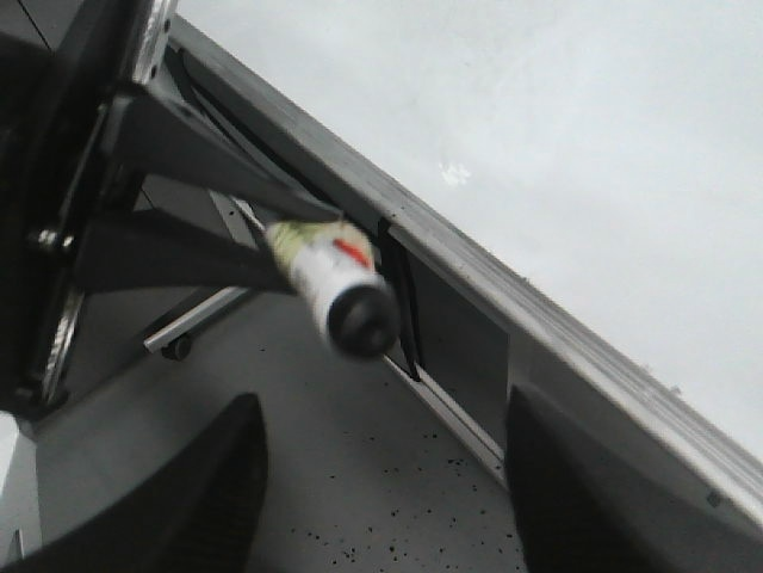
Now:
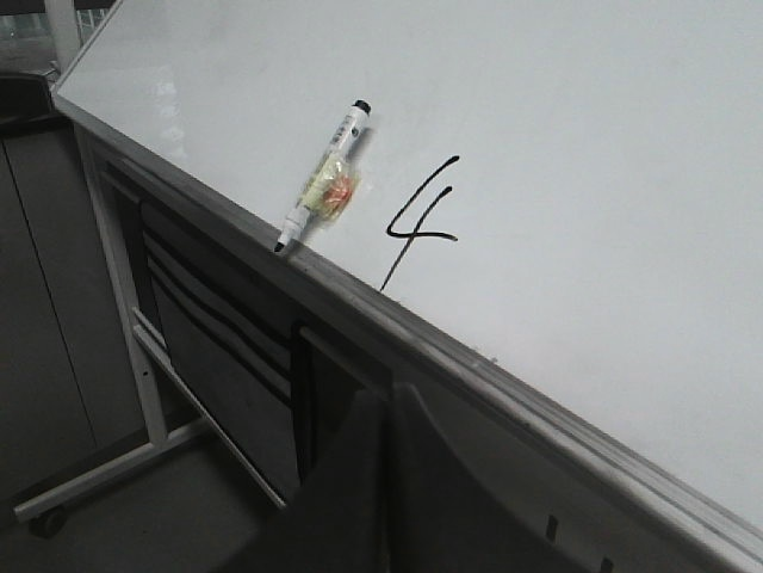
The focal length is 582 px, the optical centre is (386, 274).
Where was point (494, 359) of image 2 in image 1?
[676, 390]
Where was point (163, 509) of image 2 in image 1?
[275, 329]
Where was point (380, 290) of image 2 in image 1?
[500, 257]
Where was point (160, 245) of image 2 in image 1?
[213, 108]
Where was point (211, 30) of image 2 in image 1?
out of view
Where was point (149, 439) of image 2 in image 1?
hidden
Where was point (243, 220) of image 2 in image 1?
[303, 127]
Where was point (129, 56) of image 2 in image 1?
out of view
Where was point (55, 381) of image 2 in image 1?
hidden
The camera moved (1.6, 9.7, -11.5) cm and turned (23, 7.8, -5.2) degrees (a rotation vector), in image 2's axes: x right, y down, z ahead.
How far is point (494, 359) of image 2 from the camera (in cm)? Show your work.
Match in image 1: (676, 390)
Lens distortion: small
Corrected for the turn = (676, 390) rotated by (-23, -7.8, 5.2) degrees = (602, 681)
Shift in y = 681 - 359 = 322 px
Pixels from centre = 681 - 274 = 407 px
Depth = (focal length * move down - pixels from centre * move ahead) / shift = (582 * 9.7 - 407 * (-11.5)) / 322 = (5645.4 - (-4680.5)) / 322 = 10325.9 / 322 = 32.1 cm
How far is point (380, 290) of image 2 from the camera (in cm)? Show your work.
Match in image 1: (500, 257)
Lens distortion: small
Corrected for the turn = (500, 257) rotated by (-23, -7.8, 5.2) degrees = (414, 507)
Shift in y = 507 - 290 = 217 px
Pixels from centre = 507 - 274 = 233 px
Depth = (focal length * move down - pixels from centre * move ahead) / shift = (582 * 9.7 - 233 * (-11.5)) / 217 = (5645.4 - (-2679.5)) / 217 = 8324.9 / 217 = 38.4 cm
